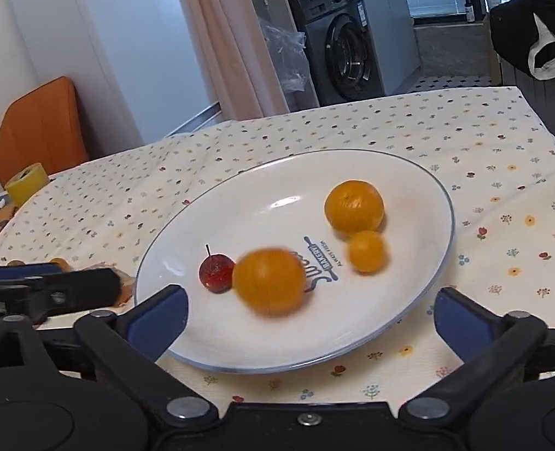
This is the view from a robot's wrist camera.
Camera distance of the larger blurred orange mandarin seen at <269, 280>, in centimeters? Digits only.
22.5

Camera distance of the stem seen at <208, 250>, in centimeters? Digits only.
30.0

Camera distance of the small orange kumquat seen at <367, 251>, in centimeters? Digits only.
23.7

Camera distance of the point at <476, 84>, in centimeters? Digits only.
219.4

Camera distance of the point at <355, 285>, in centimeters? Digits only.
24.0

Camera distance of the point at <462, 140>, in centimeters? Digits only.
33.7

